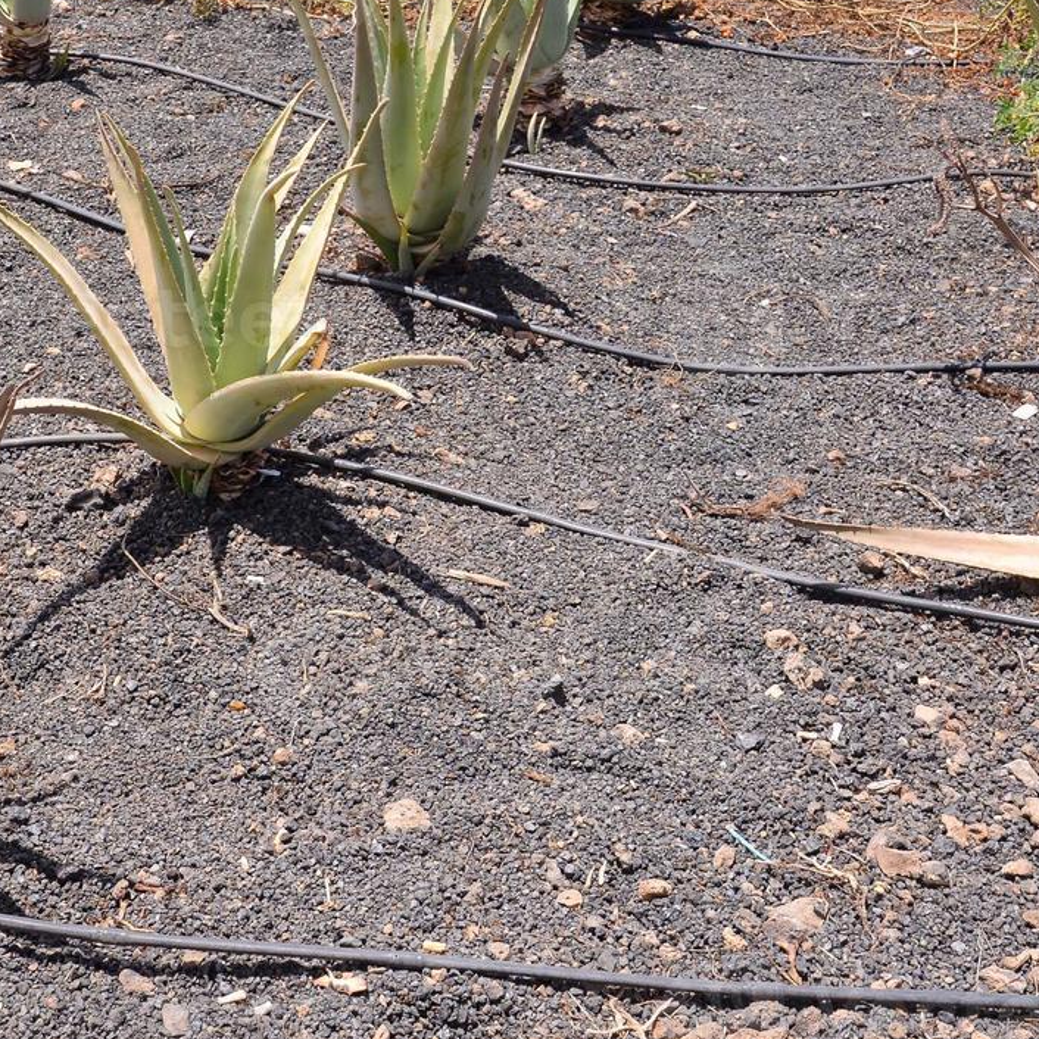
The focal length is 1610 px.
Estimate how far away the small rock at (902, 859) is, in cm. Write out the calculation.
Edge pixels: (865, 845), (923, 872)
Real span ≈ 6.9 cm
Span in pixels = sqrt((923 - 865)^2 + (872 - 845)^2) = 64 px
Depth = focal length * real span / span in pixels = 1610 * 6.9 / 64 = 173.6 cm
